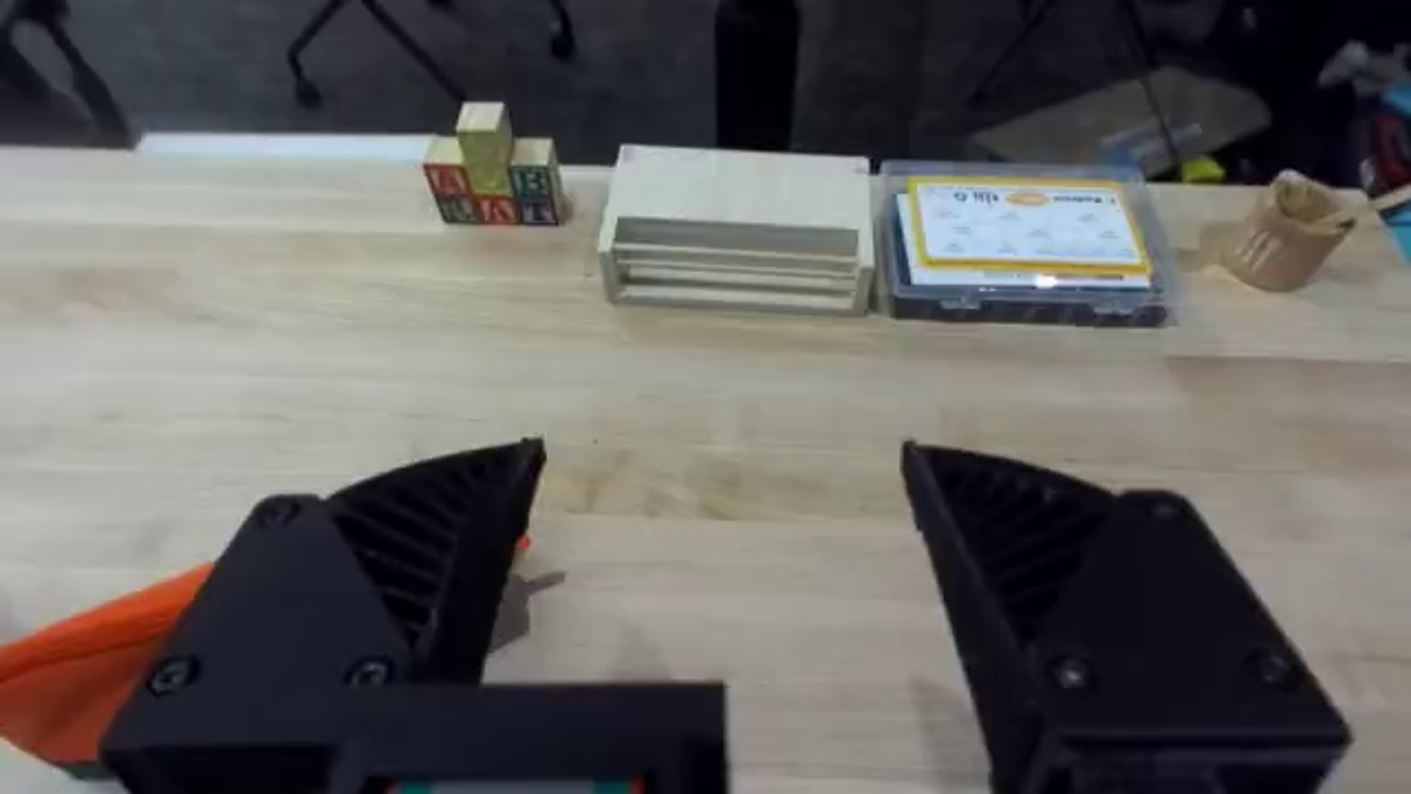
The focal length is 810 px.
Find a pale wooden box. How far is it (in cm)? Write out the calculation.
Position in the image: (737, 228)
Edge pixels: (604, 223), (872, 237)
Size in the image = √((872 − 604)² + (237 − 223)²) = 268 px
Actual size ≈ 18.3 cm
Depth = focal length × actual size ÷ size in the image = 810 × 18.3 ÷ 268 = 55.3 cm
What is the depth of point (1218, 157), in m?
1.947
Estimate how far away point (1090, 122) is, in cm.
195.9
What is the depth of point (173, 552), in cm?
46.7
